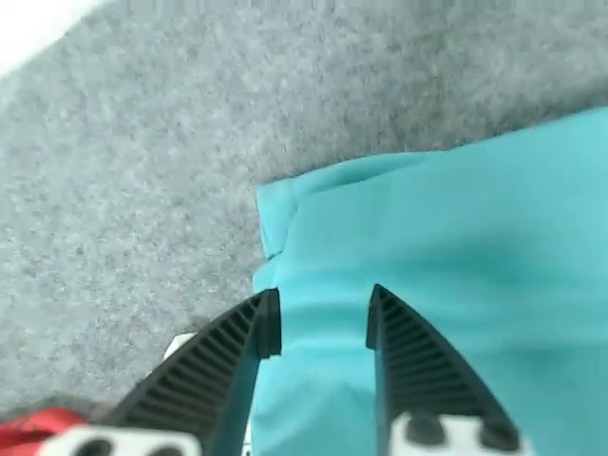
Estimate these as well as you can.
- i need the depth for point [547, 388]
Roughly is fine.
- 18 cm
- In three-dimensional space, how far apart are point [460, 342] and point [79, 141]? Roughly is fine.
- 23 cm
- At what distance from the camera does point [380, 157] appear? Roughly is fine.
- 20 cm
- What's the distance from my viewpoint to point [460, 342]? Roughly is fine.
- 18 cm
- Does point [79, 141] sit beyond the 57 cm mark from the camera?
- no
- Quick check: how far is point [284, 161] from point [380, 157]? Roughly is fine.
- 5 cm
